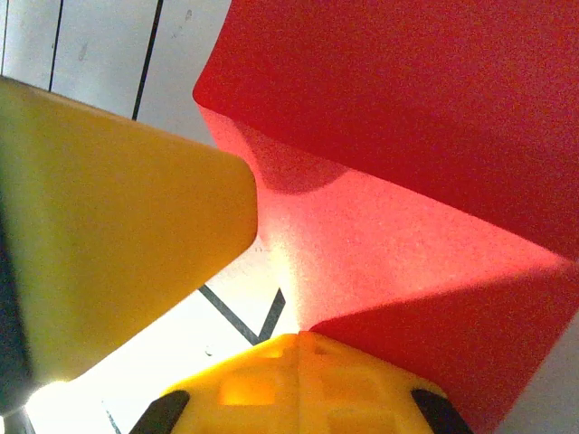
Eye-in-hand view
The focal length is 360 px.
(1) From the viewpoint of this shot, is the paper at [407, 136] under 5 centimeters away? True or false?
Solution: False.
(2) Camera-to-pixel [479, 253] range? Use centimeters.
Solution: Pixel [479, 253] sits about 6.9 centimeters away.
(3) Could you check if pixel [327, 25] is closer to the camera than 4.2 centimeters? True or false?
Solution: False.
(4) What's the range from the camera to pixel [453, 335]? Use centimeters.
Solution: I'd estimate 7.3 centimeters.
(5) i need the depth for pixel [211, 293]
Use centimeters.
Solution: Maybe 12.2 centimeters.
(6) How far is the paper at [407, 136] away from pixel [327, 25]? Use centimeters.
Solution: Roughly 3.6 centimeters.
(7) How far away from the viewer does pixel [204, 47] sit? Use centimeters.
Solution: That's 11.9 centimeters.
(8) Which is farther out, pixel [185, 338] or pixel [459, 111]?
Solution: The farther one is pixel [185, 338].
